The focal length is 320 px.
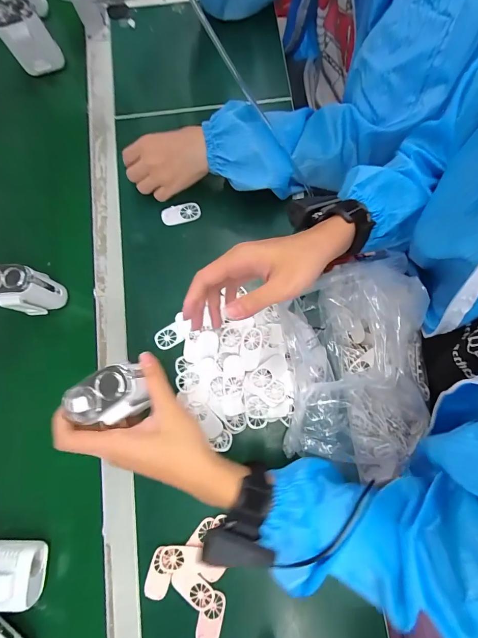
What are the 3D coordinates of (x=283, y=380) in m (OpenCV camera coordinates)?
(0.062, 0.084, 0.426)

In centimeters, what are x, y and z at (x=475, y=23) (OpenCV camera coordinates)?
(26.0, -32.2, 34.2)

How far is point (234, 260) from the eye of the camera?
1.037ft

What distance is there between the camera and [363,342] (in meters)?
0.442

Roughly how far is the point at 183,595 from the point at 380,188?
0.533 meters

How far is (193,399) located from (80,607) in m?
0.341

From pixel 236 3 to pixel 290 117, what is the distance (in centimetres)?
27.0

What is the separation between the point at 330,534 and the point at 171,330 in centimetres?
31.9

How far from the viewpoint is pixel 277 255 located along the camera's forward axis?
0.307 metres

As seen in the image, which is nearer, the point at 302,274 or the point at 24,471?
the point at 302,274

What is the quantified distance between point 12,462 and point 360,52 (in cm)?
83.7

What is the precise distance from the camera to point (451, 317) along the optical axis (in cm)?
30.1

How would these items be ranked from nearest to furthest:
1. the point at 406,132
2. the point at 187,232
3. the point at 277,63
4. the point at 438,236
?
1. the point at 438,236
2. the point at 406,132
3. the point at 187,232
4. the point at 277,63

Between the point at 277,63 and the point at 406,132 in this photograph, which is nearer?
the point at 406,132

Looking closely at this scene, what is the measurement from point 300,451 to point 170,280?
0.301 m

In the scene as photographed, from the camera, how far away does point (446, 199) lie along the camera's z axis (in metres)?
0.282

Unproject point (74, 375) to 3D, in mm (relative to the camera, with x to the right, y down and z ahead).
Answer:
(-313, 112, 645)

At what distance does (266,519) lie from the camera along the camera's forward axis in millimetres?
294

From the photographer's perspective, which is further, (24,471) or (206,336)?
(24,471)

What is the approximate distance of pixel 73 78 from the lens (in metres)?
0.665

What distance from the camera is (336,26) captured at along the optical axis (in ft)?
1.846

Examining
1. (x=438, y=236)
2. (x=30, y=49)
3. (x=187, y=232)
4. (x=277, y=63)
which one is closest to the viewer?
(x=438, y=236)

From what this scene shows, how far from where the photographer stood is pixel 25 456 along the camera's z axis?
0.602 meters
